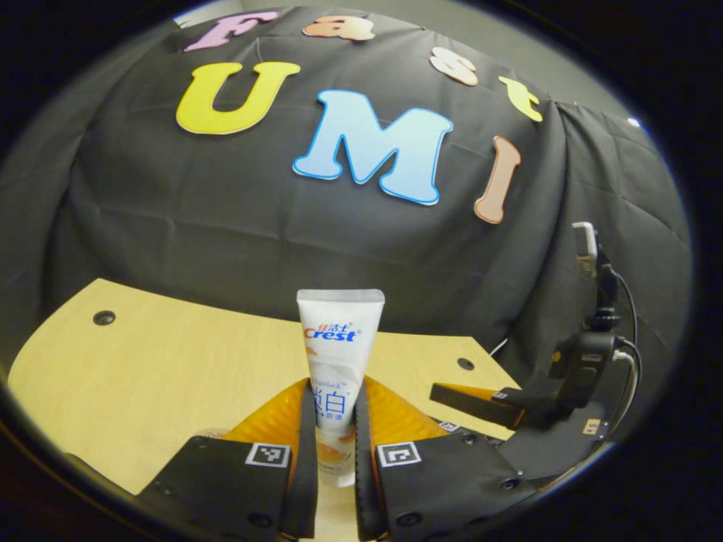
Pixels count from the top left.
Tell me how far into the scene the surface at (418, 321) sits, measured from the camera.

31.1 inches

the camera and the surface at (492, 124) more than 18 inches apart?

yes

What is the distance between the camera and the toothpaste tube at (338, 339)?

3.6 inches

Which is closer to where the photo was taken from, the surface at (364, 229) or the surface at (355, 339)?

the surface at (355, 339)

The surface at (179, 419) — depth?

8.4 inches

